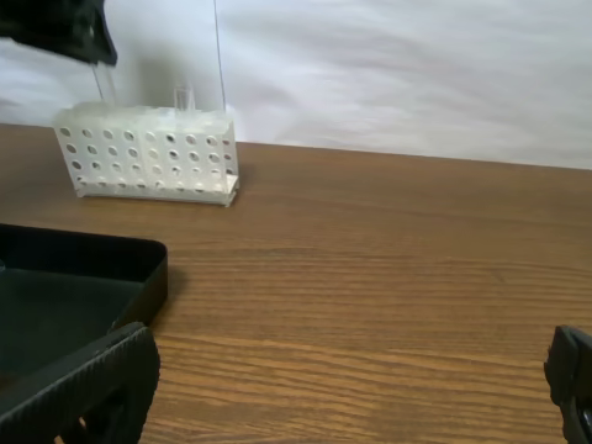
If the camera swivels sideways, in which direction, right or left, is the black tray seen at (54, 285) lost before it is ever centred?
Right.
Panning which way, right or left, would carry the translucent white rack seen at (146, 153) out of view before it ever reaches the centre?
Right.
